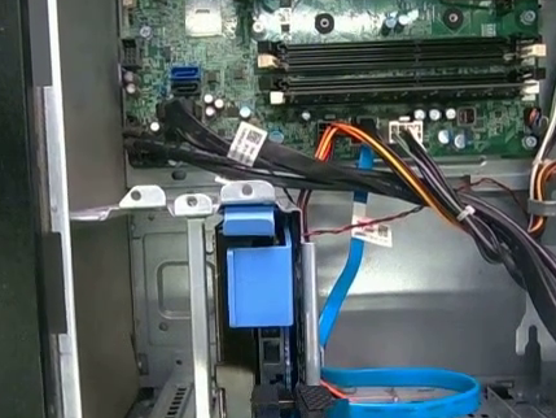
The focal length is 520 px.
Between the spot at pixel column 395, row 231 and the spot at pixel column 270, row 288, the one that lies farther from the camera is the spot at pixel column 395, row 231.
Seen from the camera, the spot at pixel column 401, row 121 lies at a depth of 284 millimeters.
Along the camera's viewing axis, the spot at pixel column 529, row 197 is 297 millimeters out.
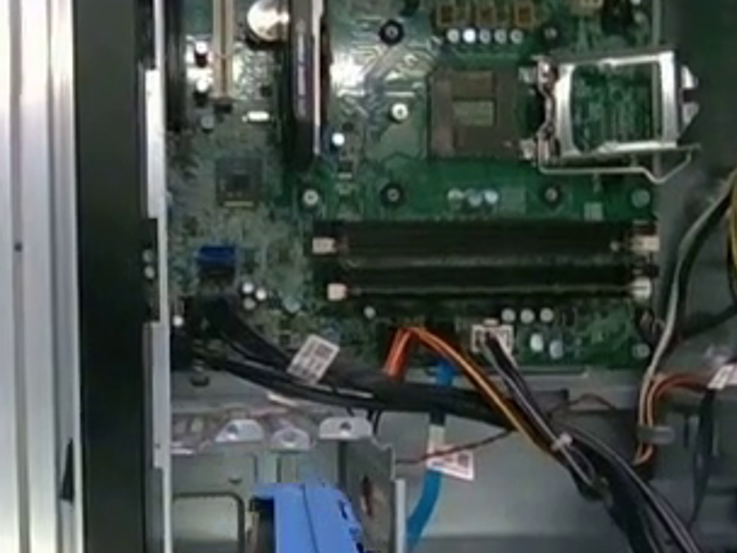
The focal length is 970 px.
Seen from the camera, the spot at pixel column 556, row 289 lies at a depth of 461 millimeters.
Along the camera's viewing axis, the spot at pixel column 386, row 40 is 460 millimeters out.
